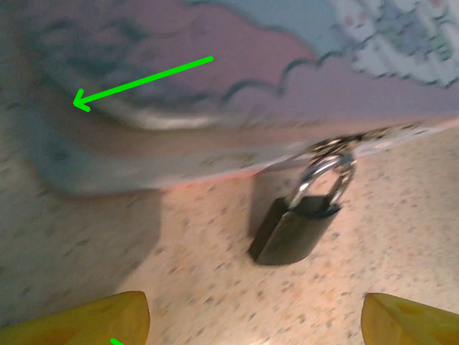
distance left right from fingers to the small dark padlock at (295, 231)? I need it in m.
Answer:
right: 0.015 meters
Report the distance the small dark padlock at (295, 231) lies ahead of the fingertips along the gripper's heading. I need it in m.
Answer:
approx. 0.030 meters
